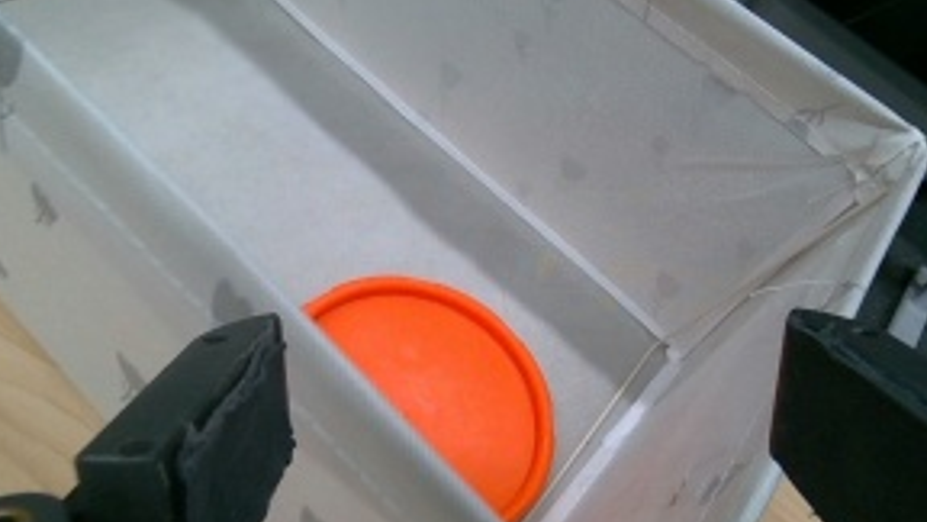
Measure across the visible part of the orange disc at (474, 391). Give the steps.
Actual size ≈ 13.7 cm
Endpoints: (366, 278), (549, 469)
Size in pixels = √((549 - 366)² + (469 - 278)²) = 265 px
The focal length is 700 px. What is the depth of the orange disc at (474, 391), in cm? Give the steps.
Distance = focal length × actual size / size in pixels = 700 × 13.7 / 265 = 36.2 cm
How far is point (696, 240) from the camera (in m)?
0.40
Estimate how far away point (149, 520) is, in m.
0.06
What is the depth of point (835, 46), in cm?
152.0
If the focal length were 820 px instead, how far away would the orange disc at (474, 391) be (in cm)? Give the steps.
Distance = focal length × actual size / size in pixels = 820 × 13.7 / 265 = 42.4 cm
